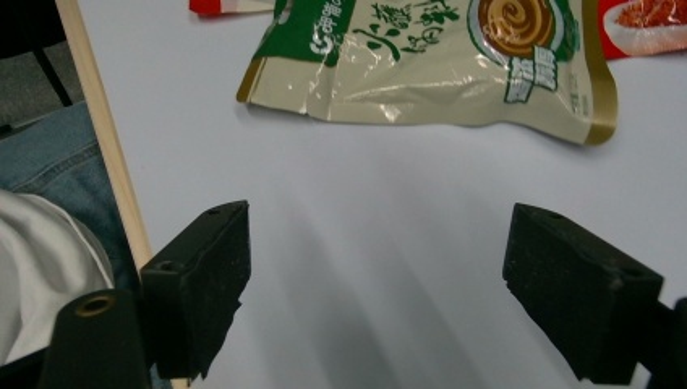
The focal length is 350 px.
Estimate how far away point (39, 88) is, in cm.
107.2
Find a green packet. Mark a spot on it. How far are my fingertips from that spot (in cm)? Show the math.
Where the fingertips would meet: pixel (371, 215), depth ≈ 11.2 cm
Green packet: pixel (464, 62), depth ≈ 17.4 cm
Forward = object depth − fingertip depth = 17.4 − 11.2 = 6.2 cm
Right of the fingertips ≈ 5.1 cm
Down from the fingertips ≈ -7.2 cm
Straight-line distance = √(forward² + right² + down²) = √(6.2² + 5.1² + (-7.2)²) = 10.8 cm
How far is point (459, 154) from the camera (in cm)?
16.5
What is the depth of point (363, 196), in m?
0.16
